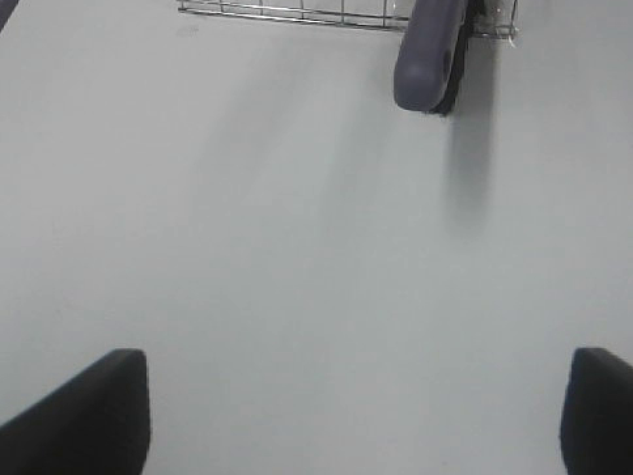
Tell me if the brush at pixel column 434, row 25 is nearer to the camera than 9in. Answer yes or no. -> no
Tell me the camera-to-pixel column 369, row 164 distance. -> 18in
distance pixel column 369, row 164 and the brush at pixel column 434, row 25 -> 6in
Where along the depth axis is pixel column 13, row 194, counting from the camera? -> 18in
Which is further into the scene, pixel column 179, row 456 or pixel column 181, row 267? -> pixel column 181, row 267
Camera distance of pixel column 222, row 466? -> 13in
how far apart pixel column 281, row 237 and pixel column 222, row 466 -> 6in
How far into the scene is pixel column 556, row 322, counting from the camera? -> 15in
